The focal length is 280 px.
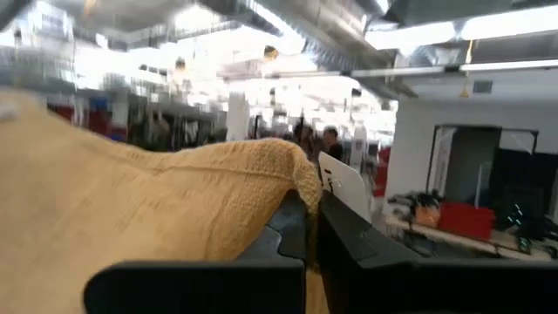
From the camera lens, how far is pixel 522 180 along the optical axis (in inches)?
121.49

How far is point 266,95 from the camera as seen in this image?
15.513ft

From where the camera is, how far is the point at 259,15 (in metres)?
3.21

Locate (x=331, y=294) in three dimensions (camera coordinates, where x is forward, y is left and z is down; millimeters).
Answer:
(71, -14, 35)

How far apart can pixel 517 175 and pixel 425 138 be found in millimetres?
1265

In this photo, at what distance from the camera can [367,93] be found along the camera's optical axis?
4646 millimetres

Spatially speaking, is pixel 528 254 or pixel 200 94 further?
pixel 200 94

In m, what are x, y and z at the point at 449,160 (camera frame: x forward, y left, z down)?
(3.767, -2.303, 0.064)

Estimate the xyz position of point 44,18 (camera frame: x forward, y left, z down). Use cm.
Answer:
(362.1, 299.3, -176.4)

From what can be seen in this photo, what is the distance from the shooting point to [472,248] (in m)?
2.44

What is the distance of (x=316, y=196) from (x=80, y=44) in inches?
207.25

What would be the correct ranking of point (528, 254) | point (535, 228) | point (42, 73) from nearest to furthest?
1. point (528, 254)
2. point (535, 228)
3. point (42, 73)

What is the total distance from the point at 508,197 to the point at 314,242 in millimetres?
3963

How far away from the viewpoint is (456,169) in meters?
3.68

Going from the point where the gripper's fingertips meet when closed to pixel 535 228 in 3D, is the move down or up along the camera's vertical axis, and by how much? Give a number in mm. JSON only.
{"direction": "down", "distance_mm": 684}

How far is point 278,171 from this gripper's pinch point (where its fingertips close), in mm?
17

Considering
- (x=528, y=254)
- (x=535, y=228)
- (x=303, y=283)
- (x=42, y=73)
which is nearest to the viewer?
(x=303, y=283)

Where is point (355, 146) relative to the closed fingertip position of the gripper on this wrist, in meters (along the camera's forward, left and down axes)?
(4.539, -1.270, -0.182)

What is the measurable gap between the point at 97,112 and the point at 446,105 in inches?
212.69

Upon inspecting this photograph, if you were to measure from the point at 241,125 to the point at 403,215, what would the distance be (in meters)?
2.70

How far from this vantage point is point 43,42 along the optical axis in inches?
148.87

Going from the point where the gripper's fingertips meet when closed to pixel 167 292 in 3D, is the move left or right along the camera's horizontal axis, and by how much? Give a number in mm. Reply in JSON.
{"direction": "left", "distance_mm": 24}

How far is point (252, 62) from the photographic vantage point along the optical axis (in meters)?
4.71

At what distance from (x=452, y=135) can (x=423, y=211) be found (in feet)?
5.40

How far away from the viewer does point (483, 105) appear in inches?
152.82

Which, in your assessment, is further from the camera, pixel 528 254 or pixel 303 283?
pixel 528 254

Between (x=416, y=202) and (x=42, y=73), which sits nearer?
(x=416, y=202)
